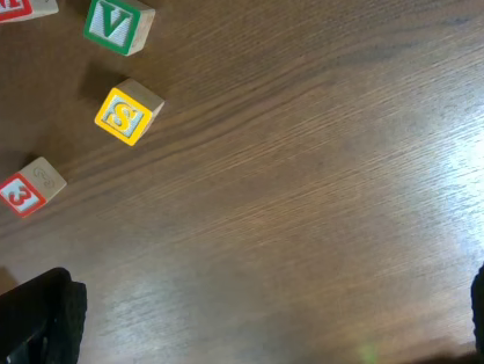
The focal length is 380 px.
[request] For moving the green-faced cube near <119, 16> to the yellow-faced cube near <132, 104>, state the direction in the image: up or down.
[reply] down
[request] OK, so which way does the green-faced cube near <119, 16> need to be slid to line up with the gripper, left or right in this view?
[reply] right
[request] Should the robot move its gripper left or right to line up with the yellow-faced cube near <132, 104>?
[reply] left
